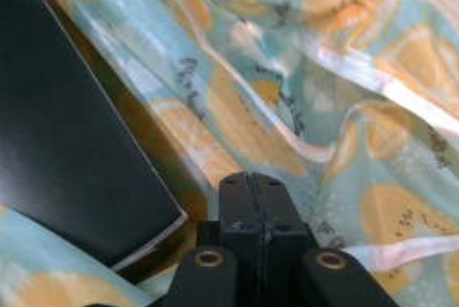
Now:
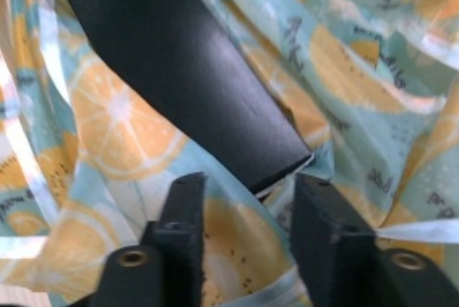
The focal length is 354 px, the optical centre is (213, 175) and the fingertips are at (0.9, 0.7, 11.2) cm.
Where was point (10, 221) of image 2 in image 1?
out of view
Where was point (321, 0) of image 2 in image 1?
[222, 37]
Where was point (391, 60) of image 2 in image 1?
[291, 101]
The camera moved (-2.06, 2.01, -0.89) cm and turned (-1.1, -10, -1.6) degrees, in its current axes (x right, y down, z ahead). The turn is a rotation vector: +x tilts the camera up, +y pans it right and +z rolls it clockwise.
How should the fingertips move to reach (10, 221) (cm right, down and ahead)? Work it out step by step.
Match in image 1: out of view, so can't triangulate
Depth by eye ≈ 17.0 cm
Right of the camera = (x − centre x) × depth ÷ focal length = (10 − 213) × 17.0 ÷ 354 = -9.7 cm
Down from the camera = (y − centre y) × depth ÷ focal length = (221 − 175) × 17.0 ÷ 354 = 2.2 cm
From the fingertips = (right, down, depth) − fingertips = (-9.7, 2.2, 17.0) − (0.9, 0.7, 11.2) = (-10.6, 1.5, 5.8) cm
If I closed now, would that point be between the fingertips? no
